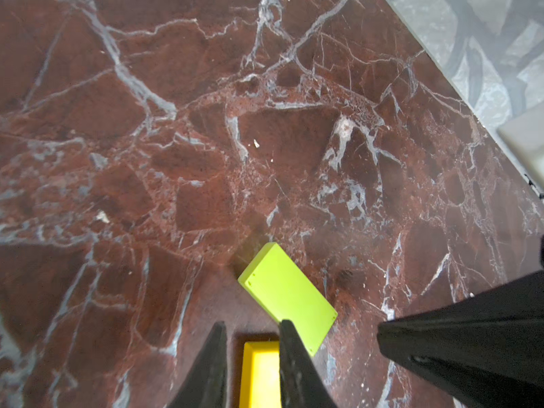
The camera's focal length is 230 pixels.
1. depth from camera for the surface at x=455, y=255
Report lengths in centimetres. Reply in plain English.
The surface at x=455, y=255 lies at roughly 24.0 cm from the camera.
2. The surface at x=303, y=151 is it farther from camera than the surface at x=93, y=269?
yes
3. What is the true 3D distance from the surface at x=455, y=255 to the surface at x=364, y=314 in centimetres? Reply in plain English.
The segment joining the surface at x=455, y=255 and the surface at x=364, y=314 has a length of 13.0 cm.
